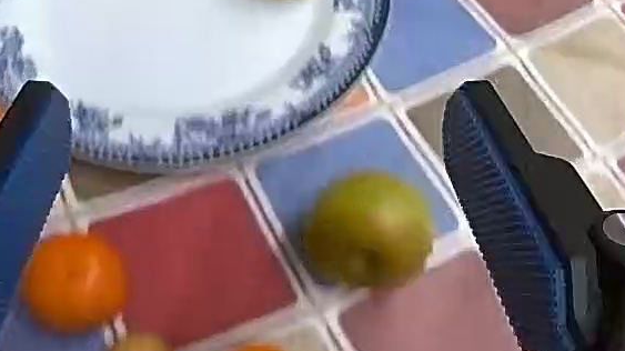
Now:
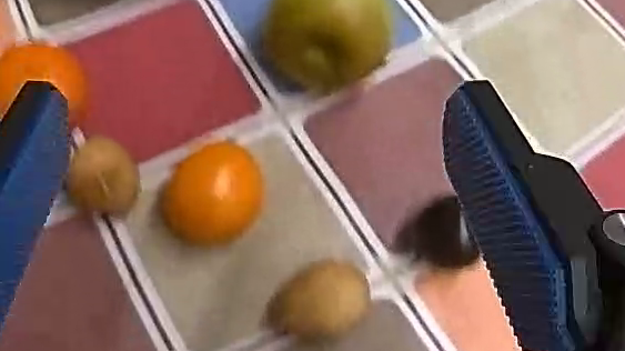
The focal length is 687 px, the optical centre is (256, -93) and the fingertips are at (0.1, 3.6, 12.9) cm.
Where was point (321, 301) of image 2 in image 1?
out of view
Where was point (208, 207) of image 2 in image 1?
out of view
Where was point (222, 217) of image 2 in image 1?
out of view
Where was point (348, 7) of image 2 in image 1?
[391, 220]
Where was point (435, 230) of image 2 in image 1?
out of view
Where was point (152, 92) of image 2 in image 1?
[189, 278]
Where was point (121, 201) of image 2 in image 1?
out of view
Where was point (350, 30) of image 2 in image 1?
[392, 242]
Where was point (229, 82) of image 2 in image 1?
[266, 272]
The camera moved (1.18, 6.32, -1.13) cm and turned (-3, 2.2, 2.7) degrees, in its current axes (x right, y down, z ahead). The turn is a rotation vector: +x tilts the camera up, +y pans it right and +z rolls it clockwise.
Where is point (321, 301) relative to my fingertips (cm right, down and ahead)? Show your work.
Same point in image 1: out of view, so can't triangulate
Estimated depth ≈ 18.3 cm
Right of the camera ≈ 2.0 cm
Down from the camera ≈ 12.0 cm
From the fingertips = (right, down, depth) − fingertips = (2.0, 12.0, 18.3) − (0.1, 3.6, 12.9) = (1.9, 8.4, 5.4) cm
Would the fingertips close on that exact spot? no
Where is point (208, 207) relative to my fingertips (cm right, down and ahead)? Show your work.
Same point in image 1: out of view, so can't triangulate
Estimated depth ≈ 20.4 cm
Right of the camera ≈ -1.5 cm
Down from the camera ≈ 9.6 cm
From the fingertips = (right, down, depth) − fingertips = (-1.5, 9.6, 20.4) − (0.1, 3.6, 12.9) = (-1.6, 6.0, 7.5) cm
Would the fingertips close on that exact spot? no
